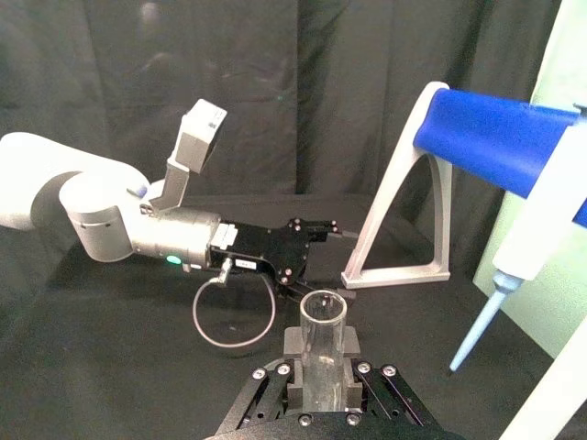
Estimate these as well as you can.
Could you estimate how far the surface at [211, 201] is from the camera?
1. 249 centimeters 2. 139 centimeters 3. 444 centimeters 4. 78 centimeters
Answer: 4
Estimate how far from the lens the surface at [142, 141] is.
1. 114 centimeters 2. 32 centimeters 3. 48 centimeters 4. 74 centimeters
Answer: 4
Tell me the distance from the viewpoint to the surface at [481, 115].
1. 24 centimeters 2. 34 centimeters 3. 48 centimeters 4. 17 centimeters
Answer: 2
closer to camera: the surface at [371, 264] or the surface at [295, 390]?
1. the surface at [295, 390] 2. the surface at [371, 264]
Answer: 1
